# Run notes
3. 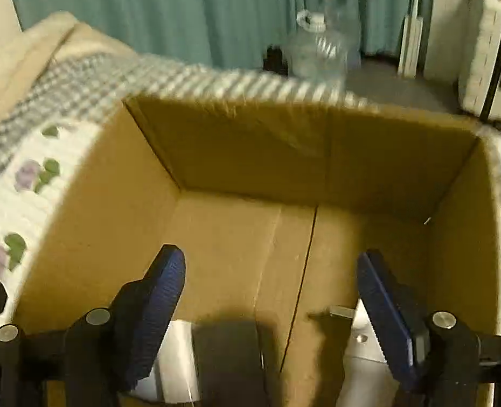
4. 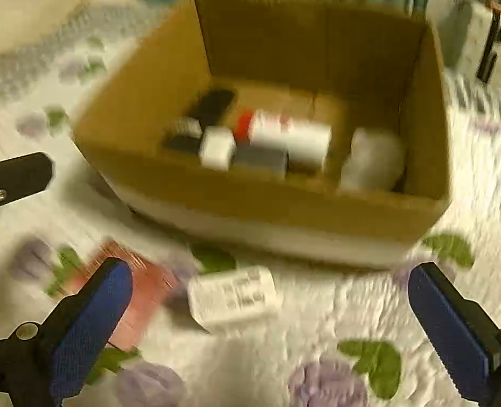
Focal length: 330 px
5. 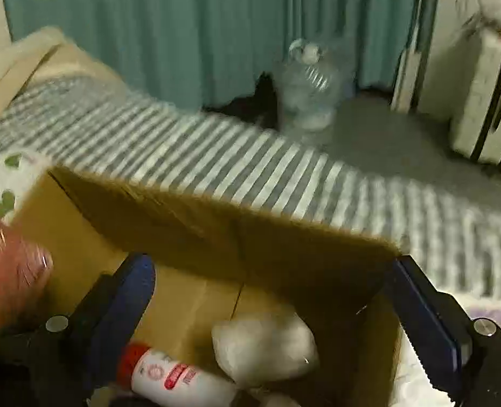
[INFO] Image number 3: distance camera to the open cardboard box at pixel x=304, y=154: 0.20 metres
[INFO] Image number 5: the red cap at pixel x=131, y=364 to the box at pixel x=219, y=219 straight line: 0.11 metres
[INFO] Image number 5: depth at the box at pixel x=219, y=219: 0.17 metres
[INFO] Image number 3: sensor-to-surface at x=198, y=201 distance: 0.27 metres
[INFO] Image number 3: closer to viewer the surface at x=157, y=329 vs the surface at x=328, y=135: The surface at x=157, y=329
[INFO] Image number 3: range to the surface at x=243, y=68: 1.73 metres
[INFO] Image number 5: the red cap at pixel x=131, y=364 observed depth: 0.18 metres
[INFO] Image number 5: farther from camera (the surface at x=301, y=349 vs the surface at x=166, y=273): The surface at x=166, y=273
